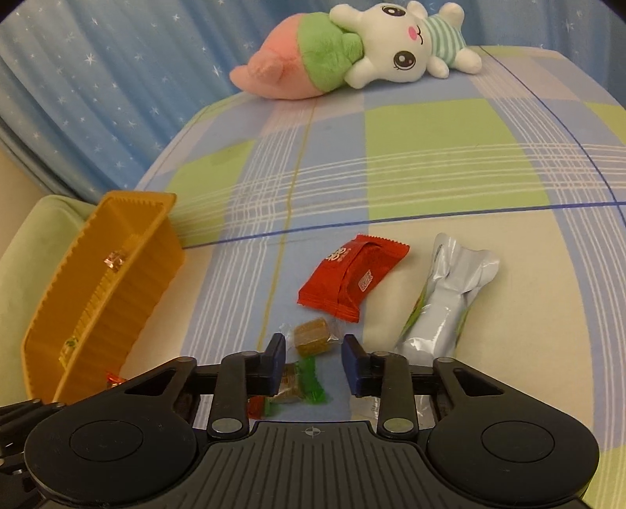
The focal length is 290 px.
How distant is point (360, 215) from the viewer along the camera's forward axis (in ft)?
0.737

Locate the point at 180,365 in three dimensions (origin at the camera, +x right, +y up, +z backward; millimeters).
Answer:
(-42, -30, -84)

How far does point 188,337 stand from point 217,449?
198mm

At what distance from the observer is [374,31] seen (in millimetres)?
267

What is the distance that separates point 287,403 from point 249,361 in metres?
0.089

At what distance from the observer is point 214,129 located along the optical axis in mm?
458

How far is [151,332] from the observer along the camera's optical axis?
0.807ft

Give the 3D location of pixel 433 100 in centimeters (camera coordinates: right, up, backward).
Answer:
(14.1, 19.8, -27.7)

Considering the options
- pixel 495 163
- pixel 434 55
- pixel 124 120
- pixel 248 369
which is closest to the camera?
pixel 248 369

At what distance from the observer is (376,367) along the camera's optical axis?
0.097 meters

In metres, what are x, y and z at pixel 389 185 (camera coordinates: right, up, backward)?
(0.064, 0.071, -0.230)

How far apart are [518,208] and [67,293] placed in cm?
51.2

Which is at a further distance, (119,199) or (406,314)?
(119,199)

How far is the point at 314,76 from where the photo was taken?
0.315m

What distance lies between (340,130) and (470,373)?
0.972 feet

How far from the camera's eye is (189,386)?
0.251 ft

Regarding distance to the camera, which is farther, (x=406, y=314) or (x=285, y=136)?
(x=285, y=136)

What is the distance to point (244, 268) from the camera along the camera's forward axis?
0.797ft

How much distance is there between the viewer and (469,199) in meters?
0.194

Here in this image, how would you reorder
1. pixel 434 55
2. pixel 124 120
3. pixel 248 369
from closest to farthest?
pixel 248 369 → pixel 434 55 → pixel 124 120

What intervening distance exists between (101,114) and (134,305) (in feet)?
3.051

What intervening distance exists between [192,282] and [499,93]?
15.90 inches

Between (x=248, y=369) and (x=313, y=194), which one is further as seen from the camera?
(x=313, y=194)
